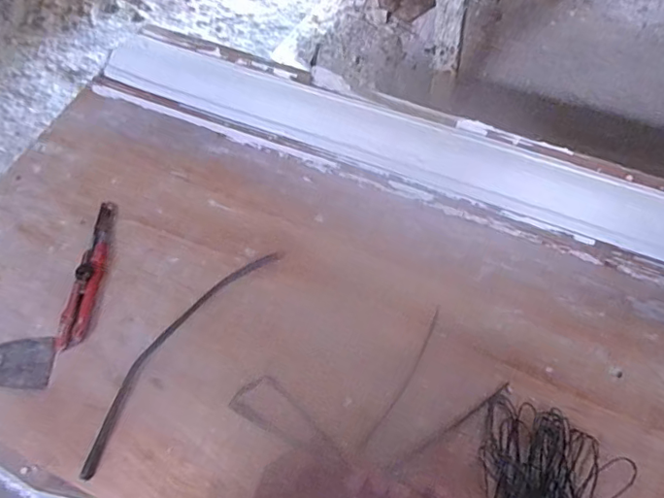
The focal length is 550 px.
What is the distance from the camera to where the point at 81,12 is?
85.46 inches

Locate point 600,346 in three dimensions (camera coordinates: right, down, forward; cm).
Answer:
(29.1, 10.6, 58.5)

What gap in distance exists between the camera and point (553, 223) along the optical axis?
0.610 meters

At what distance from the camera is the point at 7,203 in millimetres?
723

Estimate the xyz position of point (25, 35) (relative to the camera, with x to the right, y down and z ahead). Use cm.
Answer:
(-116.8, -81.4, 213.4)

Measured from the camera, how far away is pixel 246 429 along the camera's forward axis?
56.5 centimetres

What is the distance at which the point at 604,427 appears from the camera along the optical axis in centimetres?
53.7

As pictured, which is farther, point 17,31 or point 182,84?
point 17,31

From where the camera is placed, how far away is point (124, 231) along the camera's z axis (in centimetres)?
68.9

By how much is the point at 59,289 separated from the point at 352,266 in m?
0.344

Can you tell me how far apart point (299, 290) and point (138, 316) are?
0.609 ft

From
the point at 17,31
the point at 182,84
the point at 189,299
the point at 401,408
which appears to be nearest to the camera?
the point at 401,408

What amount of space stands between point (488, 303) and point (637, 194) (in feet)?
0.675

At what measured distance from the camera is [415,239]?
667 mm

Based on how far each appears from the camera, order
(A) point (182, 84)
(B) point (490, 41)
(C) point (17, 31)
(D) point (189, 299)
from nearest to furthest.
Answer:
1. (D) point (189, 299)
2. (A) point (182, 84)
3. (B) point (490, 41)
4. (C) point (17, 31)

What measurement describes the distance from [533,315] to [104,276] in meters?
0.499

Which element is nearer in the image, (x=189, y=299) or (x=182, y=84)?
(x=189, y=299)

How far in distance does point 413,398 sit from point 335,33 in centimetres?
171.1

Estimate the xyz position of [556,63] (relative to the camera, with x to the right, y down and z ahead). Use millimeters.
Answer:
(797, -654, 1933)

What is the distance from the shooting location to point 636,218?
60.8cm

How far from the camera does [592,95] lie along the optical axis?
73.44 inches

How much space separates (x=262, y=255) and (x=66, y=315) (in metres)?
0.231

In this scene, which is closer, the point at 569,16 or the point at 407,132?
the point at 407,132
